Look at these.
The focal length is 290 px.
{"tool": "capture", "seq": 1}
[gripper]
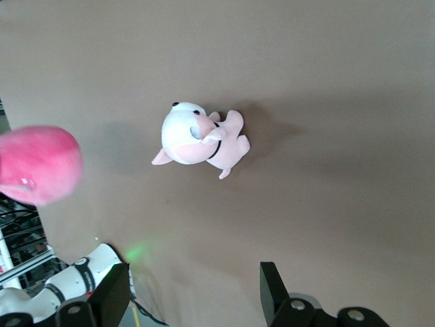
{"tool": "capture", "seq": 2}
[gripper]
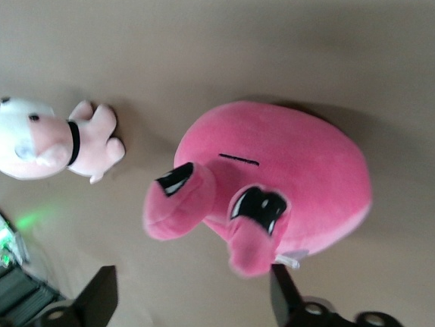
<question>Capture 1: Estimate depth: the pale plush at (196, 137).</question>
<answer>It's 49.9cm away.</answer>
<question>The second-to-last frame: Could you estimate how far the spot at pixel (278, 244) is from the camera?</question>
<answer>The depth is 65.3cm.</answer>
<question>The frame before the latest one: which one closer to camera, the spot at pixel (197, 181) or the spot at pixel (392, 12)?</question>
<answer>The closer one is the spot at pixel (392, 12).</answer>
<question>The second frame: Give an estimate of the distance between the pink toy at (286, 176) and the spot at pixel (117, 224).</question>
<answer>50.2cm</answer>
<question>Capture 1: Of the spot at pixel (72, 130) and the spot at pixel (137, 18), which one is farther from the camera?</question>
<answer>the spot at pixel (72, 130)</answer>
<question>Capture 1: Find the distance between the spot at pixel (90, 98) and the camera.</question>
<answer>Looks like 92.5cm.</answer>
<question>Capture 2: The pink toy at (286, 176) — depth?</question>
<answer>Maybe 20.7cm.</answer>
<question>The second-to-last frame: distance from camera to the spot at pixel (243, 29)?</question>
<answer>Estimated at 55.1cm.</answer>
